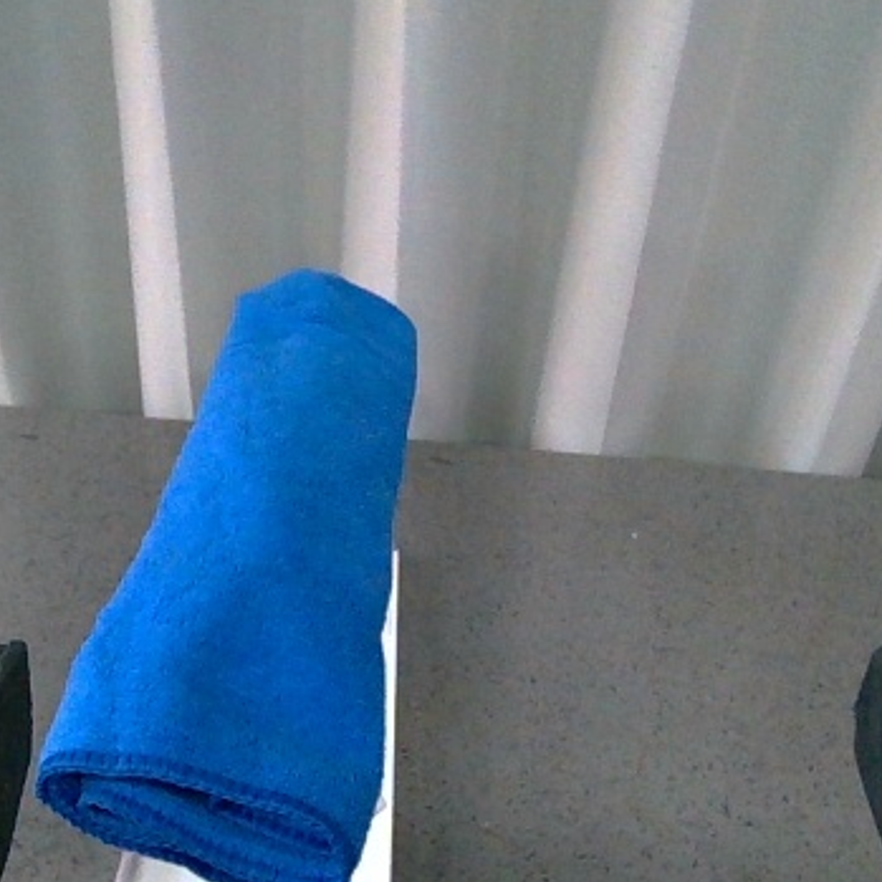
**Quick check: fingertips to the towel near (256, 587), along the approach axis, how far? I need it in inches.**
Approx. 7.0 inches.

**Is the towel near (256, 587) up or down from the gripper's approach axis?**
Down.

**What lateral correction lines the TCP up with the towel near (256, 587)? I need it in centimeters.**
Left 3.6 centimeters.

